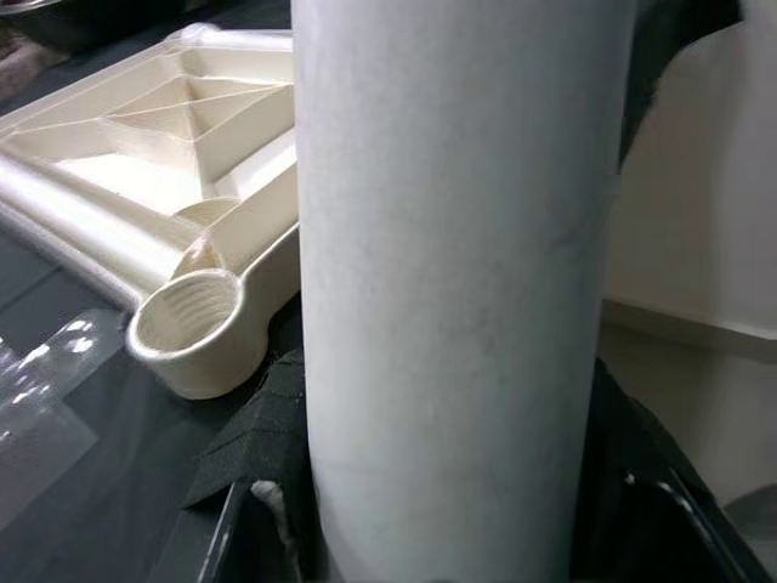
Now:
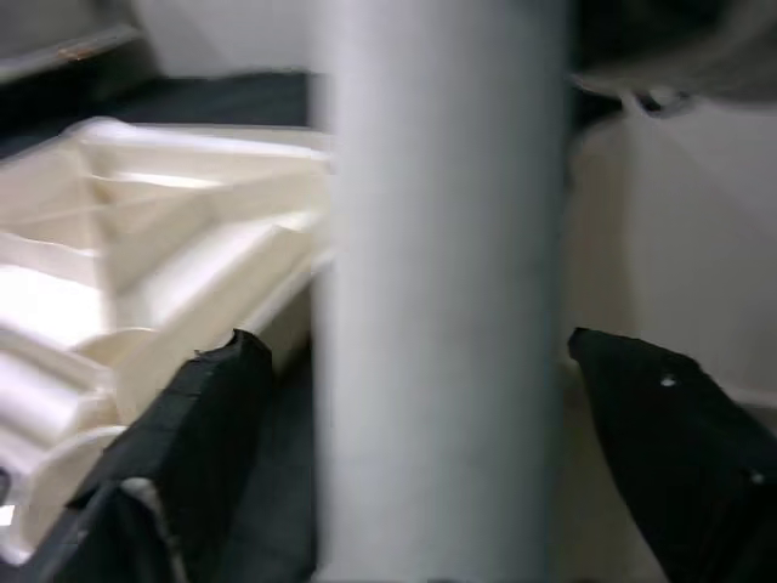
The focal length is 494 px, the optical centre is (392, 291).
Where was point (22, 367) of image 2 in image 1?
[133, 227]
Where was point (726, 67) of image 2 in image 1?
out of view
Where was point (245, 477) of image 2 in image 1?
on the gripper
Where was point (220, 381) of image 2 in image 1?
on the gripper
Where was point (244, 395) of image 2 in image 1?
on the gripper
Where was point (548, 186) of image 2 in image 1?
on the gripper
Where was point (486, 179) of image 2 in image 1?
out of view
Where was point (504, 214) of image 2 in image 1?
out of view
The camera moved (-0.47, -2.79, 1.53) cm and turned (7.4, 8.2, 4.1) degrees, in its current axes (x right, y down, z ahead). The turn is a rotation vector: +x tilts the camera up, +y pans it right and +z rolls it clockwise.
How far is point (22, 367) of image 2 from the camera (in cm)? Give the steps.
Same point in image 1: (133, 227)
Lens distortion: small
Without the rotation = (133, 227) rotated by (-7.4, -8.2, -4.1) degrees = (35, 311)
Shift in y = 311 − 367 = -56 px
Pixels from centre = 311 − 291 = 20 px
Depth = (focal length × move down − pixels from centre × move ahead) ÷ shift = (494 × (-2.79) − 20 × 1.53) ÷ (-56) = (-1378.26 − 30.6) ÷ (-56) = -1408.86 ÷ (-56) = 25.2 cm
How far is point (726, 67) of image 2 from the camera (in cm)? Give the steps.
Same point in image 1: out of view, so can't triangulate
Estimated depth ≈ 14.0 cm
